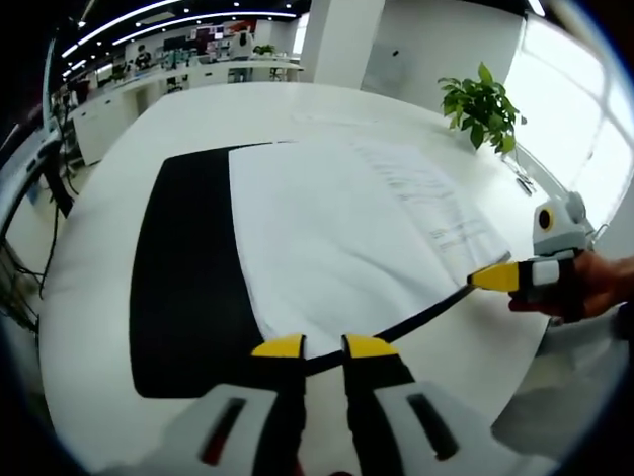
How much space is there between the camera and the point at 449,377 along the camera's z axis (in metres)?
0.127

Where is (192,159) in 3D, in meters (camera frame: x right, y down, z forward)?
(-0.187, -0.117, 0.266)

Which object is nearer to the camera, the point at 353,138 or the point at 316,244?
the point at 316,244

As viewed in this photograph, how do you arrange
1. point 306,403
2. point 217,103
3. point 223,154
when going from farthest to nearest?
1. point 217,103
2. point 223,154
3. point 306,403

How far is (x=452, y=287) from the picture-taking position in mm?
178

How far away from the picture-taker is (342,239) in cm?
20.1

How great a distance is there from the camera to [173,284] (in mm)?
147

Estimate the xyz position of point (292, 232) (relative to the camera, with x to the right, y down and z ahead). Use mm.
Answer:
(-23, -5, 200)

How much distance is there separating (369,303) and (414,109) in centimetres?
117.9

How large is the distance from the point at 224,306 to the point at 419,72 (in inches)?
128.28

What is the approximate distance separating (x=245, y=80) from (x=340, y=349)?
491.0 centimetres

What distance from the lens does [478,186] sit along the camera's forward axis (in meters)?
0.392

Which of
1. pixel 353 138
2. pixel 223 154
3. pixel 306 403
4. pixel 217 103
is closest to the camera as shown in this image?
pixel 306 403

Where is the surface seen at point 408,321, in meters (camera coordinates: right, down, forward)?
(0.078, 0.072, 0.160)

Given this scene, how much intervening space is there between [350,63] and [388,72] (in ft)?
2.313

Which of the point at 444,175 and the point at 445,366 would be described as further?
the point at 444,175

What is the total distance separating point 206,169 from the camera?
0.829 feet

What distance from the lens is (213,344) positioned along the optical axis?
0.410 feet

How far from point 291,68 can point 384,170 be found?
7.459ft

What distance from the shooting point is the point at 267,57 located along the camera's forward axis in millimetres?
3478

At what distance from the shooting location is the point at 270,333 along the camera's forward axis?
13.7cm

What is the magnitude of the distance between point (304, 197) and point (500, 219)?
402 millimetres

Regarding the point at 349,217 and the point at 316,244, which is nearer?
the point at 316,244
